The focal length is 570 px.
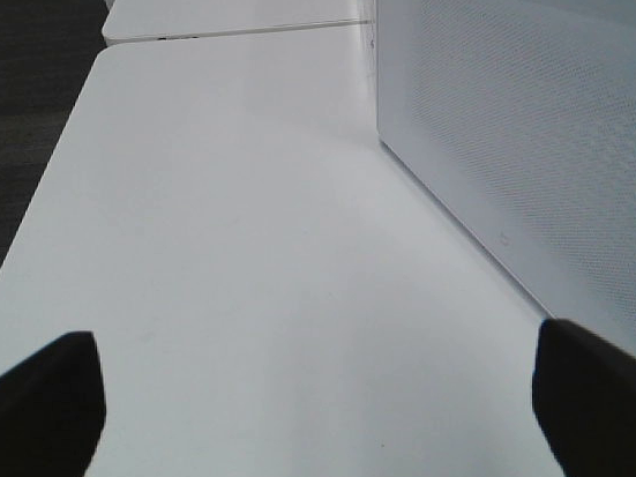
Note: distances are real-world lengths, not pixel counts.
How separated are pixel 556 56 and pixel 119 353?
347 millimetres

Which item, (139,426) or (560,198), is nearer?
(560,198)

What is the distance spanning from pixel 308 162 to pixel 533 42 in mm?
266

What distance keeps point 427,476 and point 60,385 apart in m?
0.293

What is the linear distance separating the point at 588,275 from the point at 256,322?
0.227m

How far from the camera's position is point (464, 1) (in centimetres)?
34.6

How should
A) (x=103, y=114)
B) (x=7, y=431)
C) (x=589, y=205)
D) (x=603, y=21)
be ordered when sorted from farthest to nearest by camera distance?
(x=103, y=114) → (x=589, y=205) → (x=603, y=21) → (x=7, y=431)

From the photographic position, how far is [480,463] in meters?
0.350

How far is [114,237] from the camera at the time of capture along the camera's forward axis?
1.634 feet

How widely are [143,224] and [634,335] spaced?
384 millimetres

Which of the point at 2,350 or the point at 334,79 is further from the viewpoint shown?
the point at 334,79

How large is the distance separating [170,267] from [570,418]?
0.400m

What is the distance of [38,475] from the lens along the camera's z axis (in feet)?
0.317

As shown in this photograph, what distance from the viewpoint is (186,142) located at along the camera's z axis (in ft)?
1.882

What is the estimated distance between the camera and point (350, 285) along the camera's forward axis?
442 millimetres

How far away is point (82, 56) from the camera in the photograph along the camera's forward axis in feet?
6.642

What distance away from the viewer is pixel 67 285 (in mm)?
469

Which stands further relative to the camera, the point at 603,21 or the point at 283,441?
the point at 283,441

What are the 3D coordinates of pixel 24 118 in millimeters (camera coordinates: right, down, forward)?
(-932, -382, 1814)

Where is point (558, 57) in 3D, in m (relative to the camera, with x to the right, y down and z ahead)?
(0.125, -0.094, 0.295)

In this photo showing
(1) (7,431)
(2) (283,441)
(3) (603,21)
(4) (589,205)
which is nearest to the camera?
(1) (7,431)

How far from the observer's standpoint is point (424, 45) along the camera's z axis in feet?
1.337

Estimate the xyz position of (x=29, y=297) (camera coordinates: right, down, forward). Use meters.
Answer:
(-0.232, 0.047, 0.464)
